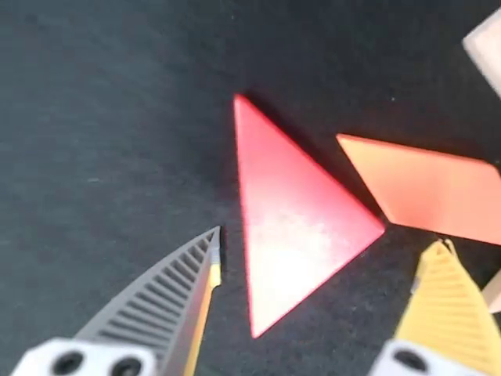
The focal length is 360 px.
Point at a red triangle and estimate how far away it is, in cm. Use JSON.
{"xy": [290, 227], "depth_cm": 12.8}
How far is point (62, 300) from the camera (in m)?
0.153
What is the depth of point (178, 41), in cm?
11.0
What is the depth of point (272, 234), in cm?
13.0
